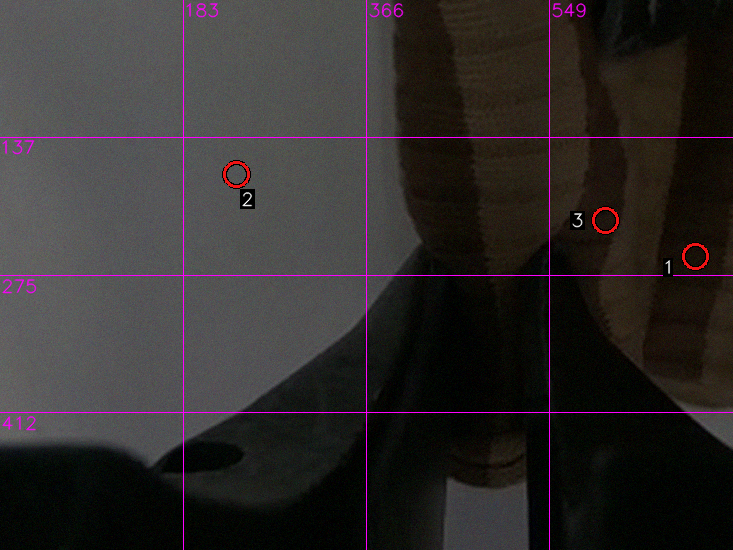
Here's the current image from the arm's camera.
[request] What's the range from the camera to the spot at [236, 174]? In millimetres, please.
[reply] About 163 mm from the camera.
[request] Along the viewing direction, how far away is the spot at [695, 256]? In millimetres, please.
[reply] The depth is 149 mm.
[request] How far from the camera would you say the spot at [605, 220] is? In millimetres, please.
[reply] The camera is 131 mm from the spot at [605, 220].
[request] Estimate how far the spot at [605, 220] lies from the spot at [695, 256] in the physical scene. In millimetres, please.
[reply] Roughly 26 mm.
